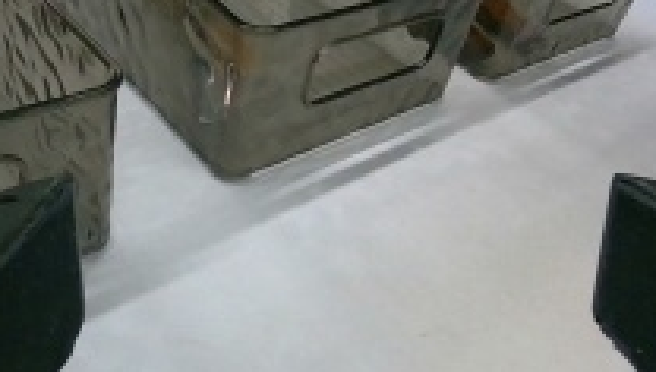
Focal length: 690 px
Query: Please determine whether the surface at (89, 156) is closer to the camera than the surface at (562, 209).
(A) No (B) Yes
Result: (B) Yes
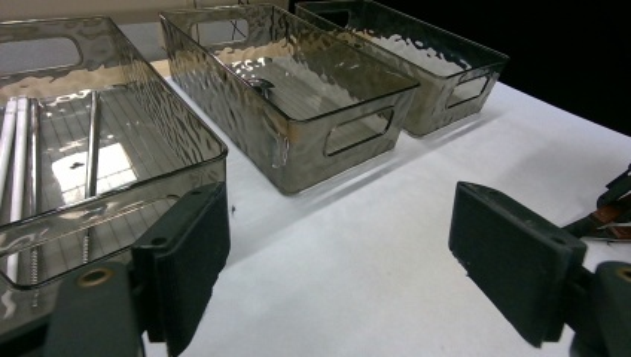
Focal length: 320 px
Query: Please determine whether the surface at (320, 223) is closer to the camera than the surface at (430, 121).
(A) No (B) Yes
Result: (B) Yes
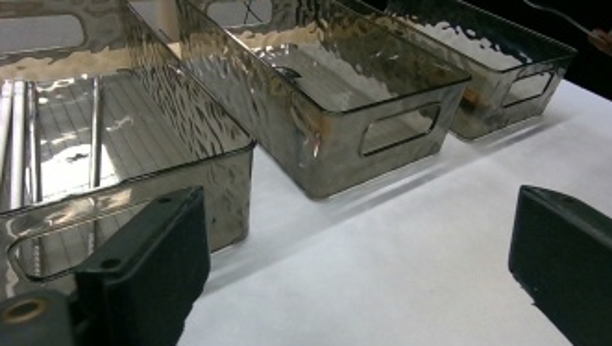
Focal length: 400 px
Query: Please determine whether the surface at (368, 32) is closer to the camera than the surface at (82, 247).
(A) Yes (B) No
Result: (B) No
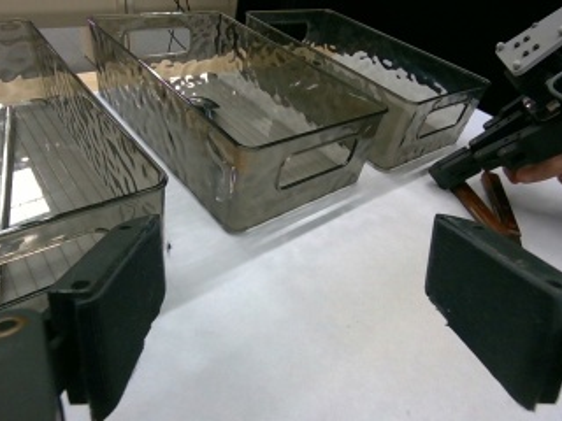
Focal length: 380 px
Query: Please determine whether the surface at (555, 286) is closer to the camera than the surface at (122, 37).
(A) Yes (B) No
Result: (A) Yes
